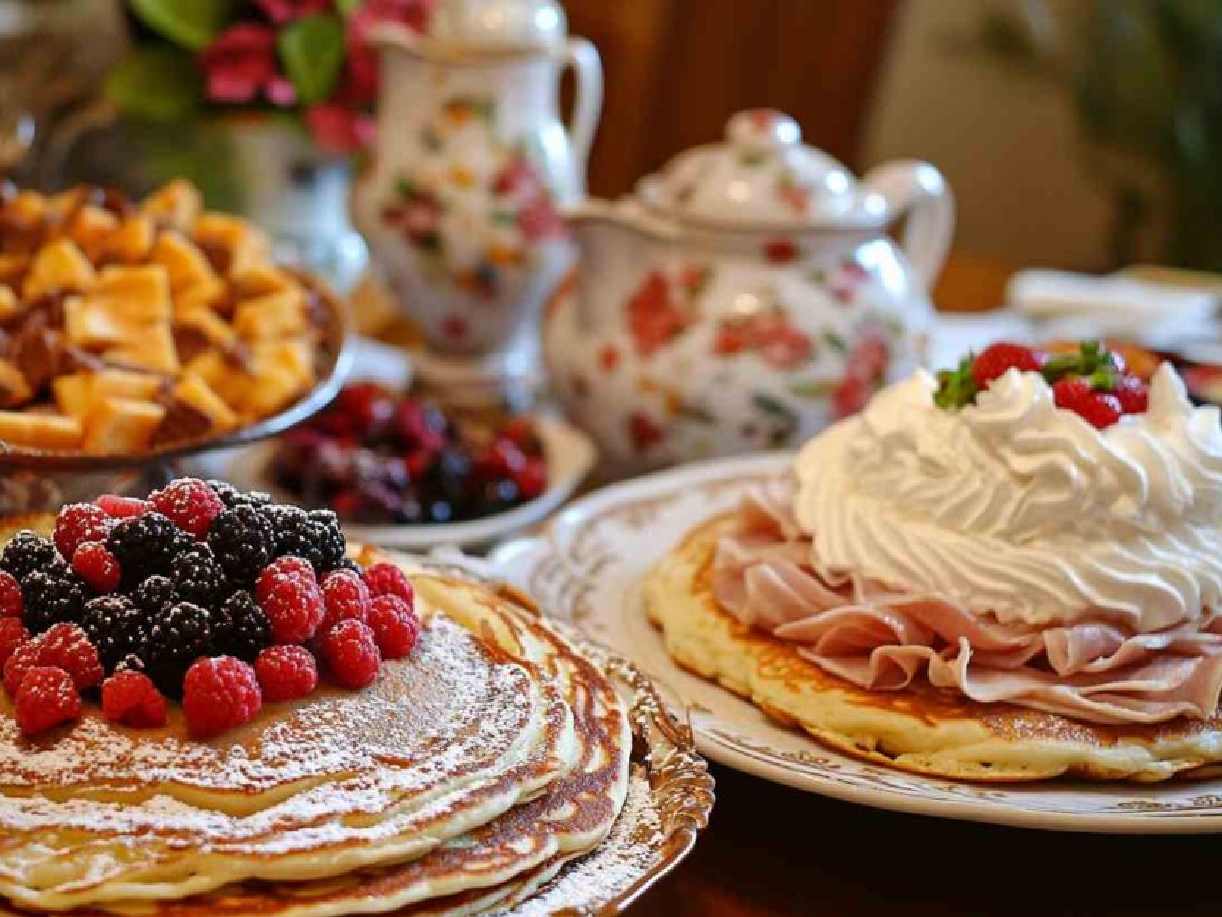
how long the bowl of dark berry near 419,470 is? The real-world length of the bowl of dark berry near 419,470 comes to approximately 142 millimetres.
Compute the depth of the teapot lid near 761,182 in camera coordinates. From where the picture was taken, the teapot lid near 761,182 is about 973 millimetres away.
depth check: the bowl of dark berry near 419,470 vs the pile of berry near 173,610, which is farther Given the bowl of dark berry near 419,470 and the pile of berry near 173,610, the farther one from the lens is the bowl of dark berry.
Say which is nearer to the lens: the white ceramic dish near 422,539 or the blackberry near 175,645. Measured from the camera, the closer of the white ceramic dish near 422,539 and the blackberry near 175,645 is the blackberry.
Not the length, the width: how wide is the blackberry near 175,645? The breadth of the blackberry near 175,645 is about 17 millimetres.
